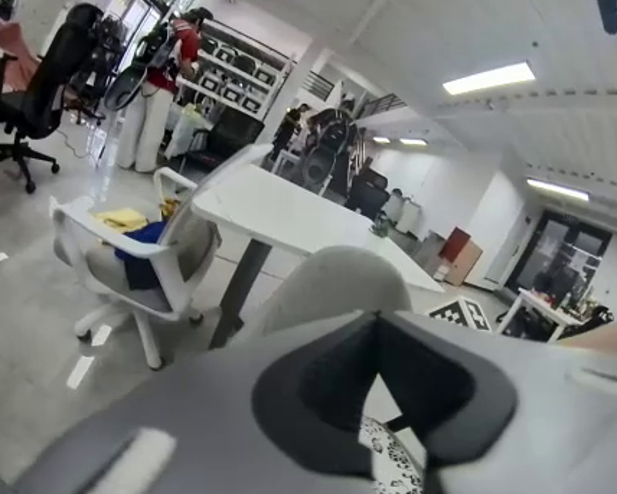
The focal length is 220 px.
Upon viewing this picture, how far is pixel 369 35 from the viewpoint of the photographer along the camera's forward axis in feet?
6.945

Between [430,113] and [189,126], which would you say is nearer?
[189,126]

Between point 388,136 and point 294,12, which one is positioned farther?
point 388,136

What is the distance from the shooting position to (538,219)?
3117mm

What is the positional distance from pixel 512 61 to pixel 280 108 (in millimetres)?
3202

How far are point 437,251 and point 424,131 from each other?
111.96 inches

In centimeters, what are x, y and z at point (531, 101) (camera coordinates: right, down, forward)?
(247.7, -162.7, 126.7)

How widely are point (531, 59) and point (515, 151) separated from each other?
2.270 metres

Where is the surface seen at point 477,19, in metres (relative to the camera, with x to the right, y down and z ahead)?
(1.425, -2.102, 0.903)

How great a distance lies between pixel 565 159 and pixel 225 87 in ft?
17.313

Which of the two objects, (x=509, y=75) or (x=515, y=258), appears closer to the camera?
(x=509, y=75)

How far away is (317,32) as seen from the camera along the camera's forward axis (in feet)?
7.979

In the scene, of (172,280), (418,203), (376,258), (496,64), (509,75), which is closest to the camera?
(376,258)

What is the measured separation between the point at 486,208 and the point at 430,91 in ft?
7.678

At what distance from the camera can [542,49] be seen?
67.3 cm

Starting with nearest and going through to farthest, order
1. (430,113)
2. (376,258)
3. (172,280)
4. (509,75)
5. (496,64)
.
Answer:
(376,258), (172,280), (509,75), (496,64), (430,113)

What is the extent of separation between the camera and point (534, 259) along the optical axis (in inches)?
126.58

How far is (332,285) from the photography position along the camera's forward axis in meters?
0.442

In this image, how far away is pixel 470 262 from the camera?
308.9cm

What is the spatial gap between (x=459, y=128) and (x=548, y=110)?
214.3 cm

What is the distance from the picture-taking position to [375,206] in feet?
8.006

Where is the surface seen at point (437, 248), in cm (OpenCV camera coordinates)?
(217.7, 8.8, 329.8)

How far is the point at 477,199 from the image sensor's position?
2.962 m
